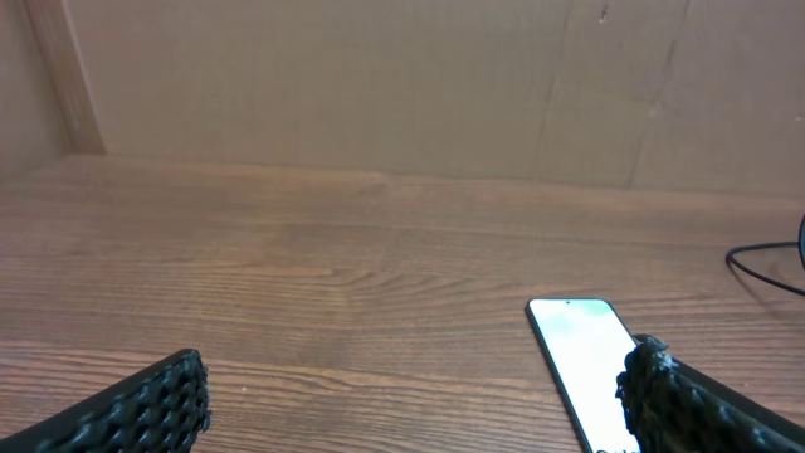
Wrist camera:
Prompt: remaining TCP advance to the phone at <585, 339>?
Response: ~0.183 m

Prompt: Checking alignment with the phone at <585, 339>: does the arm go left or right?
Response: right

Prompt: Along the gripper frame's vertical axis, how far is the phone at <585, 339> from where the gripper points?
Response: 0.152 m down

